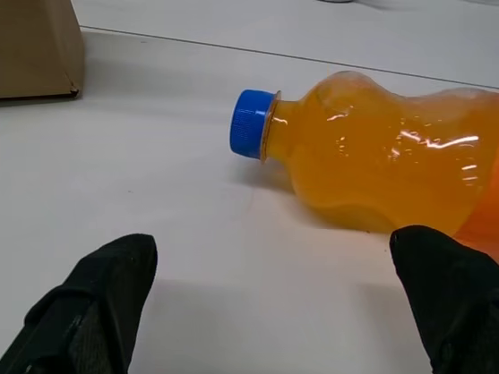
In the real world, the longest dimension of the blue cap @ (253, 103) is about 2.8 cm.
Measured from the camera, the blue cap @ (253, 103) is 14.5 cm away.
The estimated distance from the blue cap @ (253, 103) to the soda bottle @ (379, 160) is 5.5 cm.
